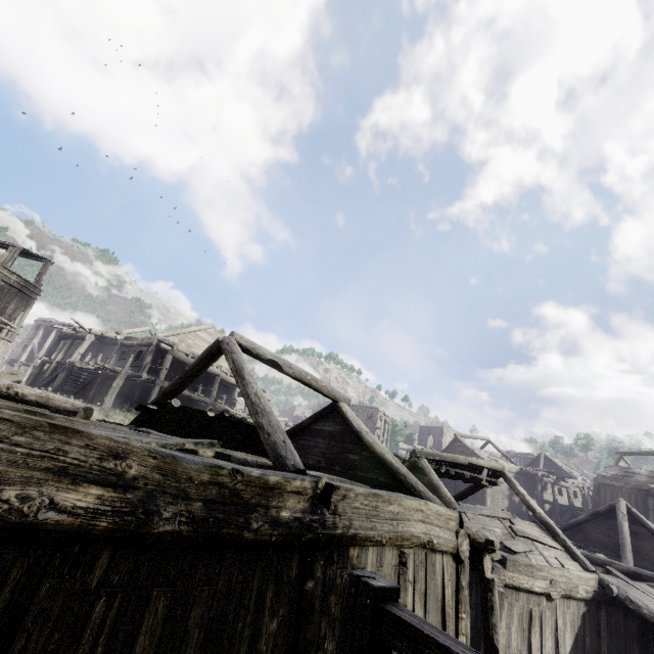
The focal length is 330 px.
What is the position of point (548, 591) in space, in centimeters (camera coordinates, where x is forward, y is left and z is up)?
(1119, -757, -904)

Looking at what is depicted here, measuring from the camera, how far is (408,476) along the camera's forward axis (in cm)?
856

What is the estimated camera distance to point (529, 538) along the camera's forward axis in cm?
1266

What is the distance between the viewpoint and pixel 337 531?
15.8ft

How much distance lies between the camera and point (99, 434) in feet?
10.1

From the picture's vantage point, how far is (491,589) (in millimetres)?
8258

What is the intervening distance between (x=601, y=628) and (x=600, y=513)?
1117 cm

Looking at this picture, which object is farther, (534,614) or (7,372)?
(7,372)

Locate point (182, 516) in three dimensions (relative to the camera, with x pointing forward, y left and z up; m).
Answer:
(3.36, 1.48, -1.95)

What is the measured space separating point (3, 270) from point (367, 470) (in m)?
26.1

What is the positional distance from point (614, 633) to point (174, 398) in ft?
57.8

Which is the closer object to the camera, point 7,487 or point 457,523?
point 7,487

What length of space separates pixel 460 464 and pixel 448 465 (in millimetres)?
596

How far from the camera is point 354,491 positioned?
5.32m

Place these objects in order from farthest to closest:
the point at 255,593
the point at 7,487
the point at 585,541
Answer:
the point at 585,541 → the point at 255,593 → the point at 7,487

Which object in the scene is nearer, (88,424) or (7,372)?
(88,424)

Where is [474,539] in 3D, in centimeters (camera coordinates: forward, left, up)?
(779, -352, -505)

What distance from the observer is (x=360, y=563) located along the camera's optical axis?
5156 millimetres

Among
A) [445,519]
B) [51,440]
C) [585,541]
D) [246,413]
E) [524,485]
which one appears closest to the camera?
[51,440]

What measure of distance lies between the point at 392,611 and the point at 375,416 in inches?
1882

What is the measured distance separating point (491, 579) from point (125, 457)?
9550 millimetres

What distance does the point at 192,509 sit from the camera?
3.46 m

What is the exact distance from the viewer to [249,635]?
3719 millimetres
